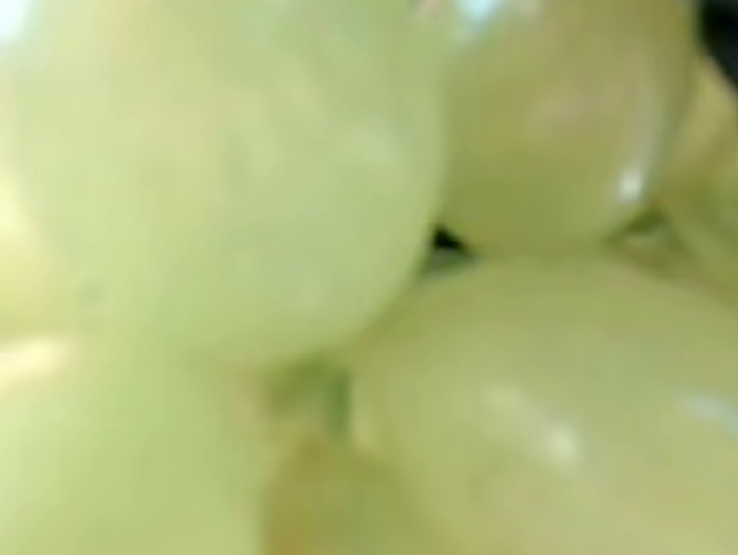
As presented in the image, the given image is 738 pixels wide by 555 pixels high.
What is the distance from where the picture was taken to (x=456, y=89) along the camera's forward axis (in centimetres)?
7.3

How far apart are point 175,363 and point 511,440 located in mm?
30

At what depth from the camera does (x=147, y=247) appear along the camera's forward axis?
0.199ft

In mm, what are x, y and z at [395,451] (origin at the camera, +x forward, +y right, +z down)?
(72, 3, 16)

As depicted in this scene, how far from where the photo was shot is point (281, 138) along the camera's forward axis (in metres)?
0.055

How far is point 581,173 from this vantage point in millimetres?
70

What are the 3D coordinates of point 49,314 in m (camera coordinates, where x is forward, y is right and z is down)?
(0.066, -0.028, 0.003)

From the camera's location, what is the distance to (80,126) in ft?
0.189

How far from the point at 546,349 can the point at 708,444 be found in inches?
0.56

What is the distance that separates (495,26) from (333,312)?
0.032 meters

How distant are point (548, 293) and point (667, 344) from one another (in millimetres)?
11

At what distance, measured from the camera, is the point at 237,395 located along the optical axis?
0.068m

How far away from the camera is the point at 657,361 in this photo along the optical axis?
0.062 meters

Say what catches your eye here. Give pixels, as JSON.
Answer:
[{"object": "grapes", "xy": [203, 142]}]

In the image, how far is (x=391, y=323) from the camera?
72 millimetres
